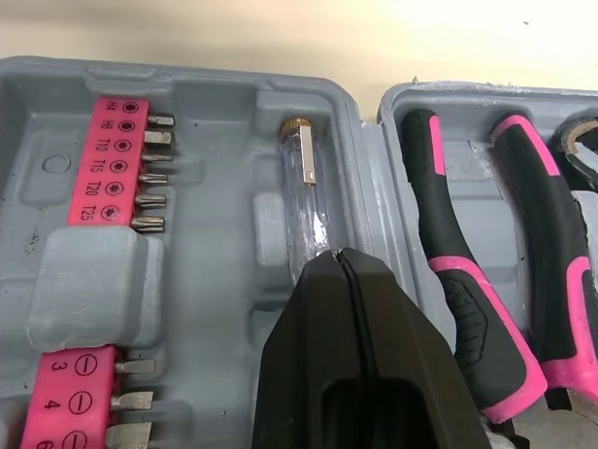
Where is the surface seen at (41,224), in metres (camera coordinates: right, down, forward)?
(-0.078, 0.000, 0.113)

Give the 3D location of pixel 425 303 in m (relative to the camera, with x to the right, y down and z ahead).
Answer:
(0.034, 0.021, 0.102)

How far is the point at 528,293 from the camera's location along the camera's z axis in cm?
12.3

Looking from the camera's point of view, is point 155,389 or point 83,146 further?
point 83,146

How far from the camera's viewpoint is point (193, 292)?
10.6cm

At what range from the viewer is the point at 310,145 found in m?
0.127

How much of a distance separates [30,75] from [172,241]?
0.072m

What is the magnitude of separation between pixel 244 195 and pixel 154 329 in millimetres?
50

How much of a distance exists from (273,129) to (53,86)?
0.239 feet

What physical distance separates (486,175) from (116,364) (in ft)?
0.455

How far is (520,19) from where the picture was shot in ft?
0.661

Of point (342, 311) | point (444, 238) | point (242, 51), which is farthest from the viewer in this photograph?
point (242, 51)

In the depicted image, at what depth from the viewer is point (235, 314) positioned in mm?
106

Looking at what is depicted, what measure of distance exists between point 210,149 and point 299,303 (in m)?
0.076

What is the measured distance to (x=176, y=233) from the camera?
0.112 m

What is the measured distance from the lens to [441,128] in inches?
5.89

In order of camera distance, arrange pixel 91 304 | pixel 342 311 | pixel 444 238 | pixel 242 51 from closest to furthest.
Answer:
pixel 342 311
pixel 91 304
pixel 444 238
pixel 242 51

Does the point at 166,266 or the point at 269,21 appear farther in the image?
the point at 269,21

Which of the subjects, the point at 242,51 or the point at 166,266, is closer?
the point at 166,266

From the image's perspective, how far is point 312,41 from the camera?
17.2cm

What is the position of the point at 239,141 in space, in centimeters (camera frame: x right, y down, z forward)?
(-2.1, -2.9, 13.4)

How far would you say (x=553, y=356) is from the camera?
103 mm

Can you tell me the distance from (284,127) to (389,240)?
0.054 meters
